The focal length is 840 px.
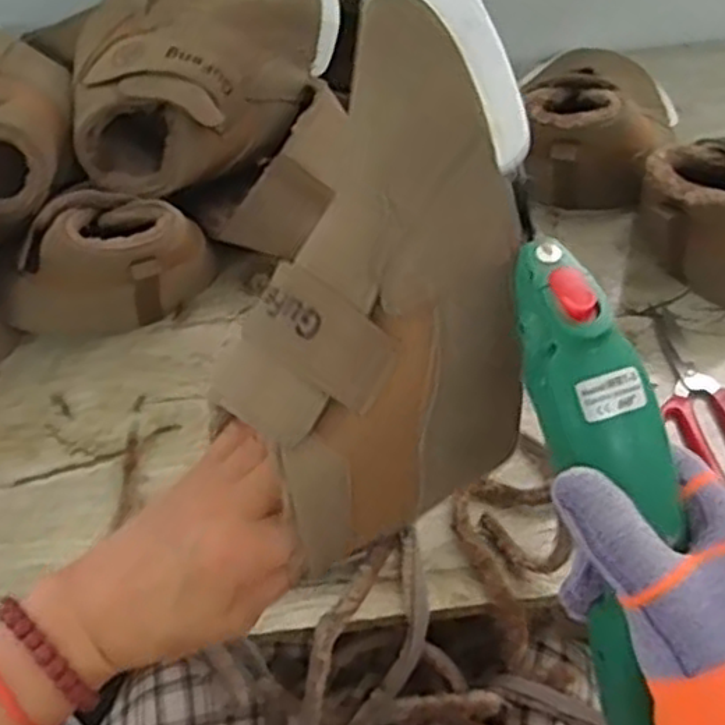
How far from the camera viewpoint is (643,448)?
0.31 metres

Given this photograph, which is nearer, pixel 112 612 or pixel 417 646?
pixel 112 612

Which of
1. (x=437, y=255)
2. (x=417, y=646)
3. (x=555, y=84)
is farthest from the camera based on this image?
(x=555, y=84)

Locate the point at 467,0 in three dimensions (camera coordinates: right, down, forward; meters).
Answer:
(0.042, -0.146, 0.329)

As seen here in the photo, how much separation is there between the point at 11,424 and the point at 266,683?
0.950 feet

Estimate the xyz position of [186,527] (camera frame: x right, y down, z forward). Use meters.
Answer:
(-0.076, 0.072, 0.379)

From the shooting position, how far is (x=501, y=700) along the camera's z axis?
0.53m

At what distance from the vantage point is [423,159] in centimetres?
35.0

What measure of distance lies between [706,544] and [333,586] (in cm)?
30.3

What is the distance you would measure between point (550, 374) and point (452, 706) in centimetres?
30.2

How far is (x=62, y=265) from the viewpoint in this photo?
64.7 cm

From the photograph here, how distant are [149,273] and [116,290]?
0.04 m

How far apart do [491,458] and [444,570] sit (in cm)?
21.4

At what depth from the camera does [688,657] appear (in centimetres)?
29.0

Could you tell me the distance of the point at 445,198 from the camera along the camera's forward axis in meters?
0.34

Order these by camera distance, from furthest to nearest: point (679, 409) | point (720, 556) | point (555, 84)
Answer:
point (555, 84) > point (679, 409) > point (720, 556)

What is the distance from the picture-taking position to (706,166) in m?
0.65

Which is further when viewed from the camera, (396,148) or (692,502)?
(396,148)

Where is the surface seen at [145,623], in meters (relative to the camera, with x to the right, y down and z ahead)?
(-0.092, 0.111, 0.376)

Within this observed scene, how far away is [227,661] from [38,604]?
0.578 ft

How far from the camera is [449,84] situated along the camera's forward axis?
0.34 meters

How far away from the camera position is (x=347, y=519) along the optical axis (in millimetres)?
365

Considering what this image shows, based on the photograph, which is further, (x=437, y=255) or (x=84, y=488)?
(x=84, y=488)
